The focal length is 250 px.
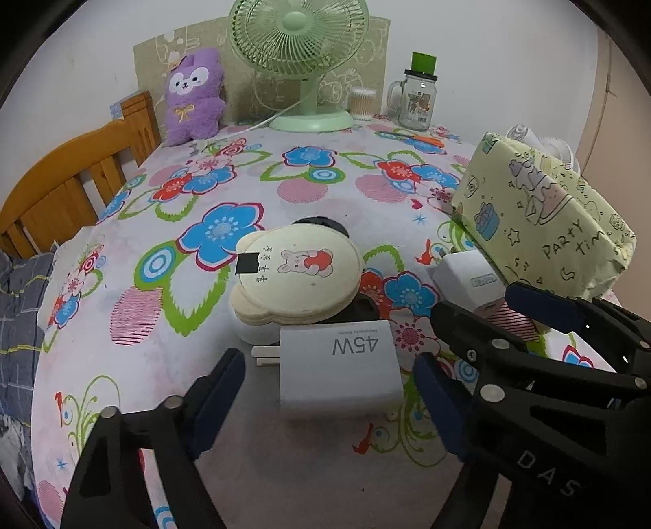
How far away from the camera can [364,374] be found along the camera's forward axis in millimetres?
107

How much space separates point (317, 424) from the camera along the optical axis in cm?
11.5

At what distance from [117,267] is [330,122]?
0.412 meters

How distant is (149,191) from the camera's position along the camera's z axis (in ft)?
0.869

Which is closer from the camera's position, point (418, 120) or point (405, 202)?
point (405, 202)

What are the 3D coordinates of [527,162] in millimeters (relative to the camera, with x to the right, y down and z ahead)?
(148, -91, 125)

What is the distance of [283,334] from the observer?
118 mm

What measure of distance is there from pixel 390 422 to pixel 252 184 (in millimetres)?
264

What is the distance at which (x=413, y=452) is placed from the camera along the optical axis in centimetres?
10.4

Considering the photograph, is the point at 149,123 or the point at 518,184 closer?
the point at 518,184

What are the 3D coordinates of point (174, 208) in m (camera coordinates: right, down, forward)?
(-0.174, -0.086, 0.235)

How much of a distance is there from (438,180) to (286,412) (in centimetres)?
31.8

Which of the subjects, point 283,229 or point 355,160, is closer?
point 283,229

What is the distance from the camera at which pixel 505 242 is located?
0.552 ft

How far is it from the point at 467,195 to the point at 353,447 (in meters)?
0.229

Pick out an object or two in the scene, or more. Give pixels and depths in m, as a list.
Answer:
- round cream case [297, 273]: 0.138 m

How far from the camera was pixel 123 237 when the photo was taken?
206mm

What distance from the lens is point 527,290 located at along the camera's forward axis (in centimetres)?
11.7
